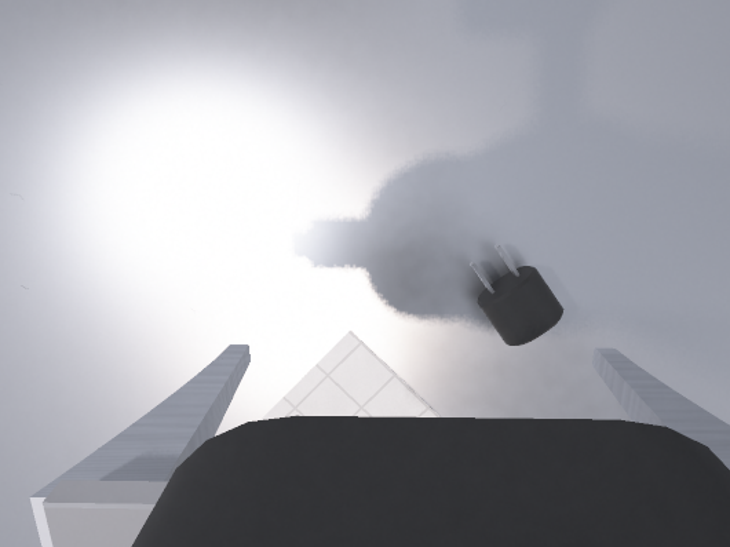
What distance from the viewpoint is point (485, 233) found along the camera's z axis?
229 mm

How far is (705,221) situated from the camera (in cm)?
22.5

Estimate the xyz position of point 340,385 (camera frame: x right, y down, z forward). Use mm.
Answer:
(-11, 52, 240)

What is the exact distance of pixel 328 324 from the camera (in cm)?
23.7

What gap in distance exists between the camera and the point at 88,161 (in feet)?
0.756

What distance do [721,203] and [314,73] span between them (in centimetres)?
18.9

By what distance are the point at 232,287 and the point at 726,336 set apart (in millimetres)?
228

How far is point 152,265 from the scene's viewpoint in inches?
9.29

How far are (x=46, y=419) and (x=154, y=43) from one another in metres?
0.180

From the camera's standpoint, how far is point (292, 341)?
0.783 ft

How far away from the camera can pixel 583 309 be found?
0.763 feet

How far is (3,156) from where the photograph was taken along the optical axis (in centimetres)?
23.1

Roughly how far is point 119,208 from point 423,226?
5.39 inches

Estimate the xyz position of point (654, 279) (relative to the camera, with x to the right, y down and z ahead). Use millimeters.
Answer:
(131, 3, 230)
